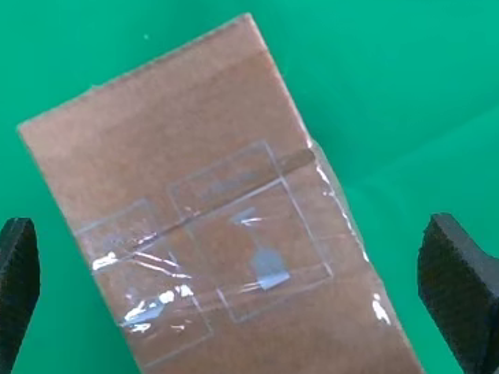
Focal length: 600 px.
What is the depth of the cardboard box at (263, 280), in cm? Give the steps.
Physical size: about 5.1 cm
Edges: (132, 347), (356, 234)
Size in the image = sqrt((356 - 132)^2 + (347 - 234)^2) = 251 px
Depth = focal length * physical size / size in the image = 600 * 5.1 / 251 = 12.2 cm
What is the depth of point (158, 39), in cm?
34.9
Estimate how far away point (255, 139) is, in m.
0.121
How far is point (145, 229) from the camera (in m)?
0.122
